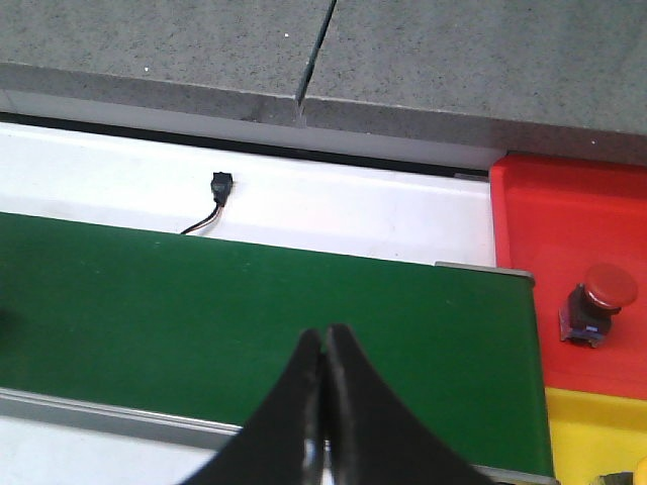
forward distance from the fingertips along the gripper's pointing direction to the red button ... 24.2 cm
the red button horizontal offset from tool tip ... right by 22.1 cm
